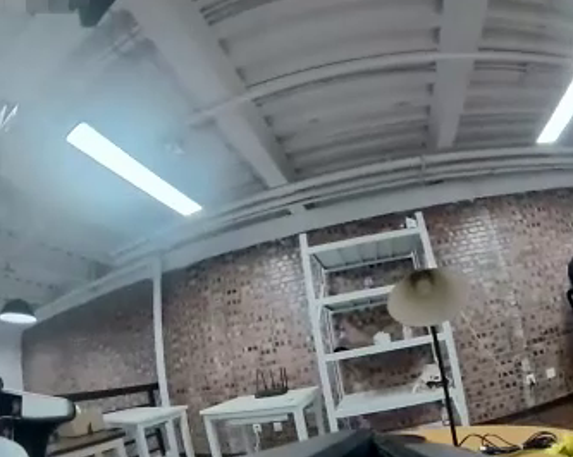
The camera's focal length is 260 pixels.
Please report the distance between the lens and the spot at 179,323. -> roughly 305 centimeters
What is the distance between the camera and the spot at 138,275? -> roughly 351 centimeters
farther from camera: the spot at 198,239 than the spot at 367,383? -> yes
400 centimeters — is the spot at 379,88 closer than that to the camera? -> yes
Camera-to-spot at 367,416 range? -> roughly 183 centimeters
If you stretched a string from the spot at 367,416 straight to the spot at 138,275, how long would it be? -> roughly 335 centimeters
